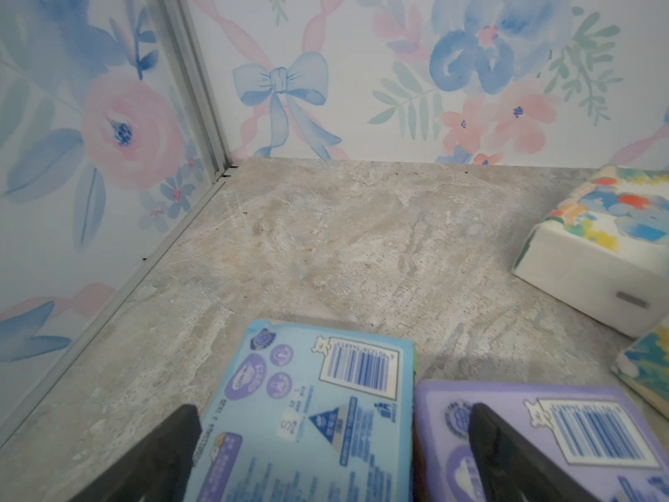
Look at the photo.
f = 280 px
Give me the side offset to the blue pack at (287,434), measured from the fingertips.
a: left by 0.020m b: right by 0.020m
a
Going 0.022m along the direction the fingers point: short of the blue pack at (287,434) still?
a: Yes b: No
b
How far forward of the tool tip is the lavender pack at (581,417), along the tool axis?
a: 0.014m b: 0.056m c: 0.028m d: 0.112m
a
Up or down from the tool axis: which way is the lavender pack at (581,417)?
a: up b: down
b
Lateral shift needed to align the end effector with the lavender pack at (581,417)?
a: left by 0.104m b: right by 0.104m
b
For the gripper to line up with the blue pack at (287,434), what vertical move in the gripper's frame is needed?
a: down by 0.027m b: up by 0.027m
a
